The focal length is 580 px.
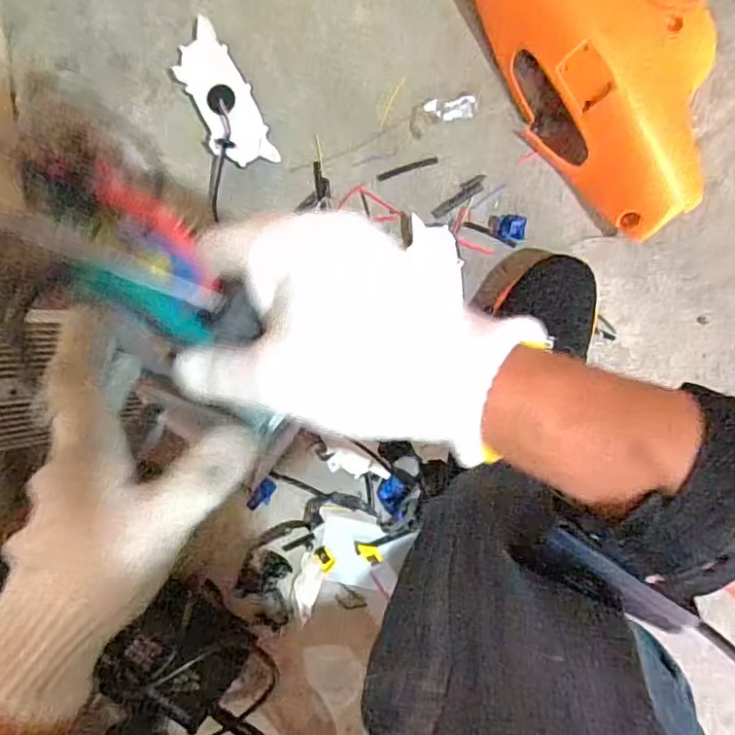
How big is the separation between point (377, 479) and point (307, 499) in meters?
0.082

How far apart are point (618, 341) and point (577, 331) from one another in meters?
0.071

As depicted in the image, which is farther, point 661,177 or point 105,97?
point 105,97

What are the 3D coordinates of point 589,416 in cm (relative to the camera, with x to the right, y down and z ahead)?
(7.1, 1.6, 18.6)

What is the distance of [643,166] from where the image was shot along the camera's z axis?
1.659 ft

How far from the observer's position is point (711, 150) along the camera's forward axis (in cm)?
56.7

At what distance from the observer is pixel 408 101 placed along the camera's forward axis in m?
0.586

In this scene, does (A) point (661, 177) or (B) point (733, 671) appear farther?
(B) point (733, 671)

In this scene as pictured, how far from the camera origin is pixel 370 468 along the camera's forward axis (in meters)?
0.613

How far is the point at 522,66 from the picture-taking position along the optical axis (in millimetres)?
549

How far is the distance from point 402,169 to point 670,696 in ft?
1.703

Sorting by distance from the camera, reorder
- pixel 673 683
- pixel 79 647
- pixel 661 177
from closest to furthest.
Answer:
pixel 79 647, pixel 673 683, pixel 661 177

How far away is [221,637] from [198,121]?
55.8 centimetres

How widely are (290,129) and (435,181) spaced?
0.158m

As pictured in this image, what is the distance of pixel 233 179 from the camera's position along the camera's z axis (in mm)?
599

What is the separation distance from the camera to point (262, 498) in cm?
64.7

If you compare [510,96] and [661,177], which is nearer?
[661,177]

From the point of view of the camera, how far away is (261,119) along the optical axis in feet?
1.936

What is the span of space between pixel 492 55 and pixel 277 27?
217 mm

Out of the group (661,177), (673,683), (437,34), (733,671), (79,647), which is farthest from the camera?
(733,671)

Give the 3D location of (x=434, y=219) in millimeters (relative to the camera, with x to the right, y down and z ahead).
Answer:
(69, -153, 598)

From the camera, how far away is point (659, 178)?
50.4 centimetres

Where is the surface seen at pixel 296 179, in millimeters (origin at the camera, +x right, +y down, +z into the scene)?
(-75, -196, 604)
